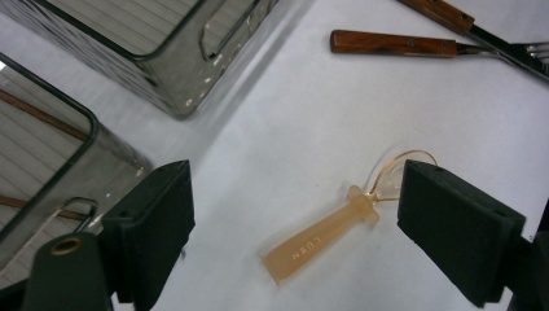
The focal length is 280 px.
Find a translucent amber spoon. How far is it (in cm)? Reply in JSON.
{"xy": [291, 254], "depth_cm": 17.7}
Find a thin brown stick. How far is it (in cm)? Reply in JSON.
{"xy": [20, 104], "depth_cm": 18.5}
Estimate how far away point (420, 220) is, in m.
0.09
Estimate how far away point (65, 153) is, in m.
0.18
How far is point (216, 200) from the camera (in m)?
0.18
